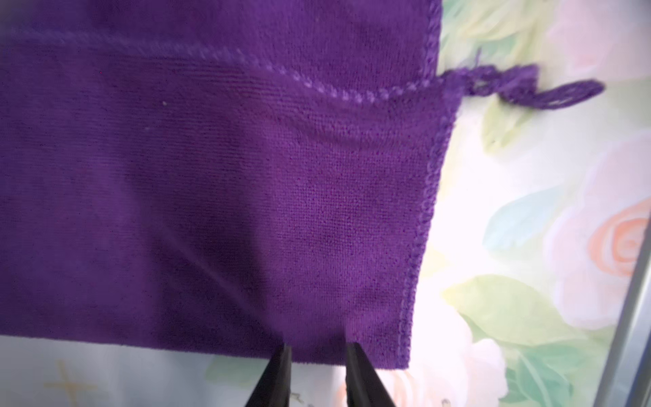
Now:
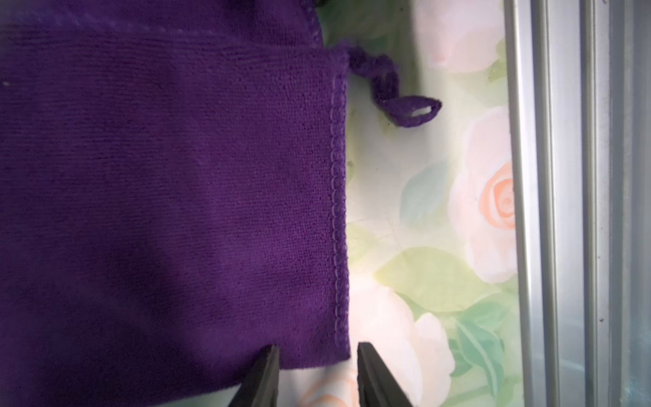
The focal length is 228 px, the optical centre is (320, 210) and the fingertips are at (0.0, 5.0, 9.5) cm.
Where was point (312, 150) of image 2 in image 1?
[403, 182]
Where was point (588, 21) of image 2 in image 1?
out of view
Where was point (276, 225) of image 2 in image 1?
[355, 248]
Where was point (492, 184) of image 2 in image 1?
[615, 222]
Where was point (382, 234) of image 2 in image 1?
[458, 255]
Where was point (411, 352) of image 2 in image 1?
[462, 369]
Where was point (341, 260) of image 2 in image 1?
[412, 283]
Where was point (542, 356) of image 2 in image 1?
out of view
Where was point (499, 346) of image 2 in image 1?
[566, 389]
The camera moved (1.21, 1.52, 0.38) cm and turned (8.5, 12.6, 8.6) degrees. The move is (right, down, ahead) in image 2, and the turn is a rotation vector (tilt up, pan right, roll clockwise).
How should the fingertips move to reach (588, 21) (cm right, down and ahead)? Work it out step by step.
Same point in image 1: out of view, so can't triangulate
Depth by eye ≈ 11.0 cm
Right of the camera ≈ 12.9 cm
Down from the camera ≈ -8.6 cm
Offset = (right, down, depth) - fingertips = (12.9, -8.6, 11.0) - (0.0, 5.0, 9.5) = (12.9, -13.6, 1.5) cm
If I closed now, would that point be between the fingertips? no
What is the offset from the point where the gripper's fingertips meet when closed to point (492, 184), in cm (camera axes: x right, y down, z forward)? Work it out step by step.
Same point in image 1: (615, 222)
Lens distortion: small
With the camera's turn undone = (615, 222) rotated by (-8.5, -12.6, -8.6) degrees = (511, 218)
Disparity in y = 218 - 184 = 34 px
Pixels from centre = 218 - 210 = 8 px
Depth = (focal length × move down - pixels from centre × move ahead) / disparity = (228 × 1.52 - 8 × 0.38) / 34 = (346.56 - 3.04) / 34 = 343.52 / 34 = 10.1 cm
Right of the camera = (x - centre x) × depth / focal length = (492 - 320) × 10.1 / 228 = 7.6 cm
Down from the camera = (y - centre y) × depth / focal length = (184 - 210) × 10.1 / 228 = -1.2 cm
Offset = (right, down, depth) - fingertips = (7.6, -1.2, 10.1) - (0.0, 5.0, 9.5) = (7.6, -6.2, 0.6) cm
If I closed now, would that point be between the fingertips? no
